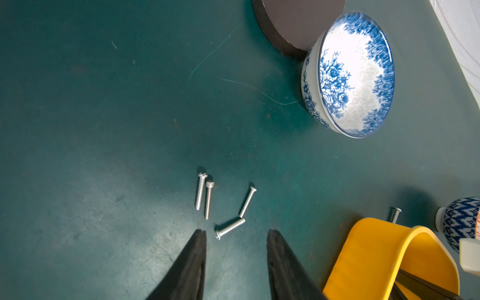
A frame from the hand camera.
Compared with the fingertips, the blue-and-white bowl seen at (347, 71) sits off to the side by 138 mm right.
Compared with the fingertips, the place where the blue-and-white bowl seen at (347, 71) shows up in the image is higher.
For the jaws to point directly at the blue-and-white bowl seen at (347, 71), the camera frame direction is up.
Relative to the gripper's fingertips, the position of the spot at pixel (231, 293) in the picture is lower.
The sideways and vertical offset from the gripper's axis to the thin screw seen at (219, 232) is 19 mm left and 59 mm down.
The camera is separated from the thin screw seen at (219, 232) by 166 mm.
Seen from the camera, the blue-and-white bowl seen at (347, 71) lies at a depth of 211 mm.
